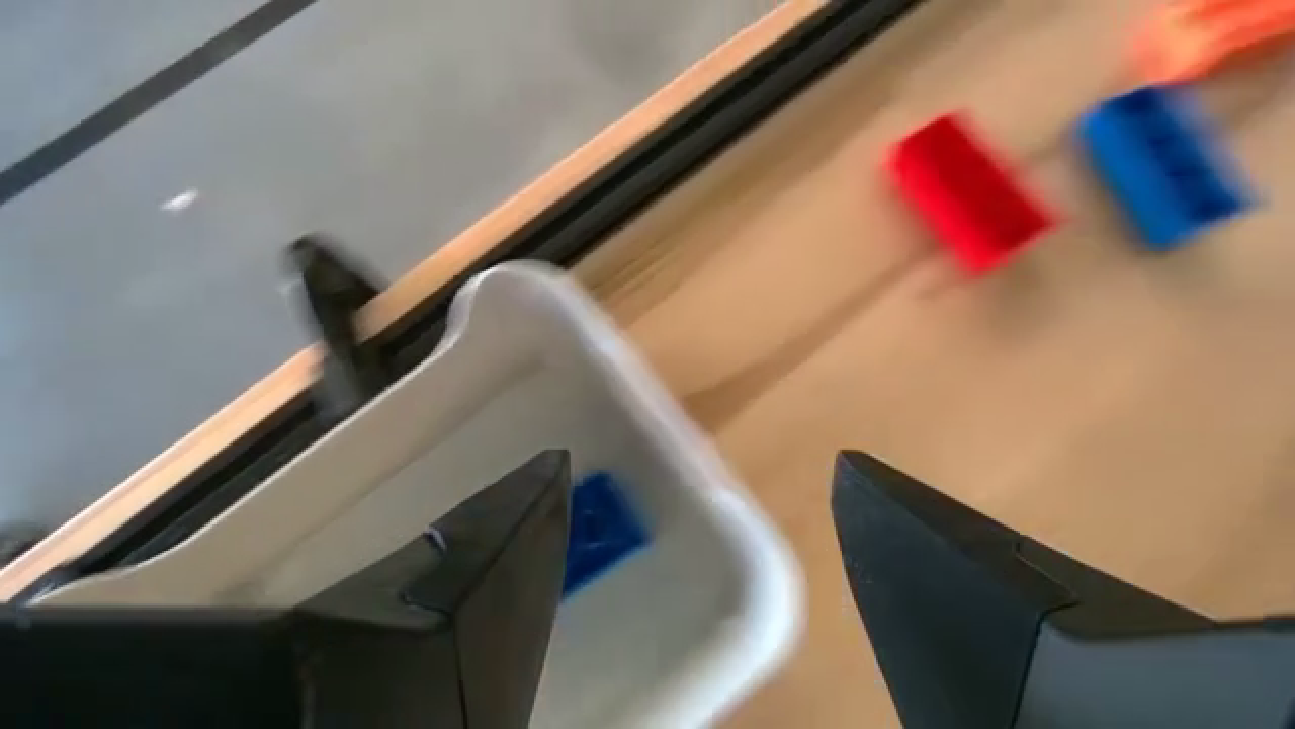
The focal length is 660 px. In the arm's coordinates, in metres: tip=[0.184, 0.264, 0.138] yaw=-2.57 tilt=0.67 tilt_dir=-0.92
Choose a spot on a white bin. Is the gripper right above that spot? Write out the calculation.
White bin: pixel (676, 630)
Spot straight below the gripper: (706, 542)
Offset right in the image ~ -0.012 m
Offset up in the image ~ -0.032 m
Image right, in the arm's axes = (cos(yaw), sin(yaw)) = (cos(-2.57), sin(-2.57)) = (-0.841, -0.541)
Image up, in the arm's axes = (-sin(yaw), cos(yaw)) = (0.541, -0.841)
Move = offset right * image right + offset up * image up = -0.012 * (-0.841, -0.541) + (-0.032) * (0.541, -0.841) = (-0.007, 0.033) m
Goal = tip + move = (0.184, 0.264) + (-0.007, 0.033) = (0.177, 0.297) m
Length of the move = sqrt((-0.007)**2 + 0.033**2) = 0.034 m
Lined up (within 0.02 m)? 0.034 >= 0.02, so no
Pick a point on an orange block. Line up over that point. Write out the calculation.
Orange block: pixel (1188, 37)
Spot straight below the gripper: (706, 542)
Offset right in the image ~ 0.213 m
Offset up in the image ~ 0.205 m
Image right, in the arm's axes = (cos(yaw), sin(yaw)) = (cos(-2.57), sin(-2.57)) = (-0.841, -0.541)
Image up, in the arm's axes = (-sin(yaw), cos(yaw)) = (0.541, -0.841)
Move = offset right * image right + offset up * image up = 0.213 * (-0.841, -0.541) + 0.205 * (0.541, -0.841) = (-0.068, -0.288) m
Goal = tip + move = (0.184, 0.264) + (-0.068, -0.288) = (0.116, -0.024) m
Length of the move = sqrt((-0.068)**2 + (-0.288)**2) = 0.296 m
Lined up before the move (within 0.02 m)? 0.296 >= 0.02, so no
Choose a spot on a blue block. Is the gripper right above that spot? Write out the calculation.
Blue block: pixel (1162, 165)
Spot straight below the gripper: (706, 542)
Offset right in the image ~ 0.187 m
Offset up in the image ~ 0.143 m
Image right, in the arm's axes = (cos(yaw), sin(yaw)) = (cos(-2.57), sin(-2.57)) = (-0.841, -0.541)
Image up, in the arm's axes = (-sin(yaw), cos(yaw)) = (0.541, -0.841)
Move = offset right * image right + offset up * image up = 0.187 * (-0.841, -0.541) + 0.143 * (0.541, -0.841) = (-0.080, -0.221) m
Goal = tip + move = (0.184, 0.264) + (-0.080, -0.221) = (0.104, 0.043) m
Length of the move = sqrt((-0.080)**2 + (-0.221)**2) = 0.235 m
Lined up (within 0.02 m)? 0.235 >= 0.02, so no
